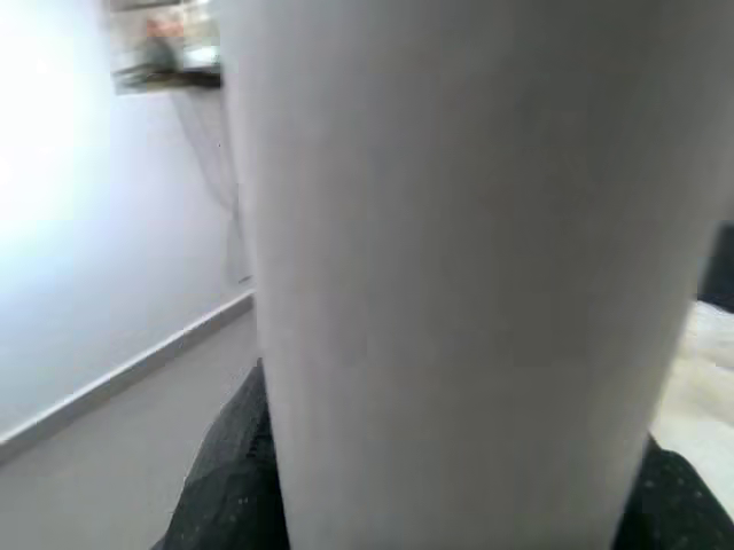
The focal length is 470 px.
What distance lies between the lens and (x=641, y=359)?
0.055 meters

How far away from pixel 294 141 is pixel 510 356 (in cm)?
3.2

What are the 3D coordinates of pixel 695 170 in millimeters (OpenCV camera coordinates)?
(33, -10, 47)

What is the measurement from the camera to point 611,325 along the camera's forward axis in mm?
51

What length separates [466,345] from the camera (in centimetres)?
5.0

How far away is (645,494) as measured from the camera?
6.3cm

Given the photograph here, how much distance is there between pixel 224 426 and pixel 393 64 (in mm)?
54

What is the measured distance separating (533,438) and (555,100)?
3.8cm

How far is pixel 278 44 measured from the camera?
4.3cm

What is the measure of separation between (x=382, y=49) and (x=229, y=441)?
5.3 centimetres

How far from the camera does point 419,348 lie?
50mm

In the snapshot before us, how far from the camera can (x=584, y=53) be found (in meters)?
0.039

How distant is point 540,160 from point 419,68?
0.045 ft

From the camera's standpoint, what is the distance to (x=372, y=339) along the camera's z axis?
5.1cm

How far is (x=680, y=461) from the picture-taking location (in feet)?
0.219

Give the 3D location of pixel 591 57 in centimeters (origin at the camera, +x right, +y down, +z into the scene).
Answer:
(1.9, -1.8, 3.9)

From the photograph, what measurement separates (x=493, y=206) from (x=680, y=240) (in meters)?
0.023

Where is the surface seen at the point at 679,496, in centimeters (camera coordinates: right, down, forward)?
(4.2, 3.1, 6.2)
